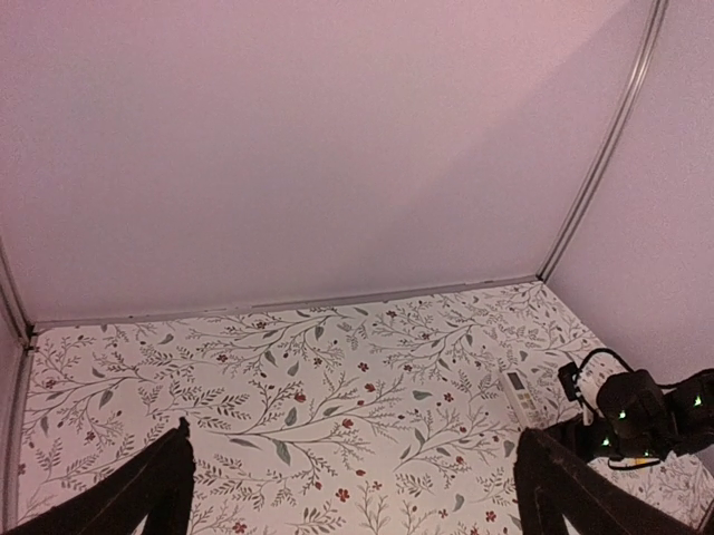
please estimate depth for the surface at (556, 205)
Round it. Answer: 0.83 m
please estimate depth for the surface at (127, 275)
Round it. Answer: 0.50 m
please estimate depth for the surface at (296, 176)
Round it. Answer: 0.53 m
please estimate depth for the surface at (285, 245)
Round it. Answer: 0.59 m
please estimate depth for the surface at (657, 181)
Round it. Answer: 0.66 m
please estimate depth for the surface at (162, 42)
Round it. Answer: 0.35 m
